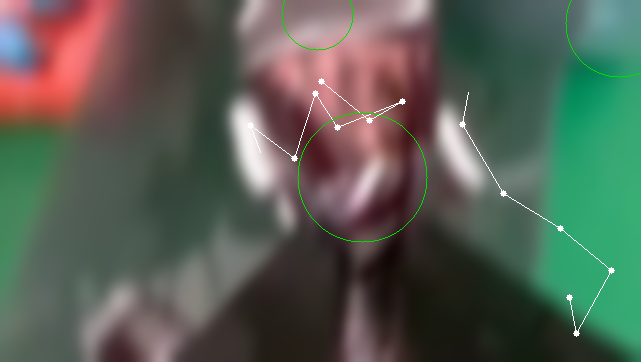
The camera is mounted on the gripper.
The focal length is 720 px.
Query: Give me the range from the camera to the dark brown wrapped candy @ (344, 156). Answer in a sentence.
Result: In this image, the depth of the dark brown wrapped candy @ (344, 156) is roughly 97 mm.
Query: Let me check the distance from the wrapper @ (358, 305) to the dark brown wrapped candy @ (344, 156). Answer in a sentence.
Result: In the real scene, the wrapper @ (358, 305) and the dark brown wrapped candy @ (344, 156) are separated by 21 mm, point to point.
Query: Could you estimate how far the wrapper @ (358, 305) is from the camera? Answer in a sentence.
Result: The wrapper @ (358, 305) lies at roughly 103 mm from the camera.
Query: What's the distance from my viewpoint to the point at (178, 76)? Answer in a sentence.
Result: The depth of the point at (178, 76) is 274 mm.
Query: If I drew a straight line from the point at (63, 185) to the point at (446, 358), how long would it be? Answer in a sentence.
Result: From the point at (63, 185) to the point at (446, 358) it is 136 mm.
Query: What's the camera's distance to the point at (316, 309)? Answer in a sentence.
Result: The distance between the lens and the point at (316, 309) is 76 mm.
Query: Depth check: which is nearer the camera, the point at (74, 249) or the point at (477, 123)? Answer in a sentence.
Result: Of the point at (74, 249) and the point at (477, 123), nearest the camera position is the point at (74, 249).
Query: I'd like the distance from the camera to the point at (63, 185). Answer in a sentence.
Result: Along the camera's viewing axis, the point at (63, 185) is 187 mm out.
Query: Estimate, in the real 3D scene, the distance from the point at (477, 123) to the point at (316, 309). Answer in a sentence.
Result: In the real scene, the point at (477, 123) and the point at (316, 309) are separated by 218 mm, point to point.
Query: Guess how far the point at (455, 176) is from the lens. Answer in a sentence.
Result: As far as I can tell, the point at (455, 176) is 269 mm from the camera.
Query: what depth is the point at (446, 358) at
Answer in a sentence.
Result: In camera coordinates, the point at (446, 358) has a depth of 80 mm.
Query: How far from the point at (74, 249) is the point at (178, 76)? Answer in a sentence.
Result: Between the point at (178, 76) and the point at (74, 249), the distance is 94 mm.
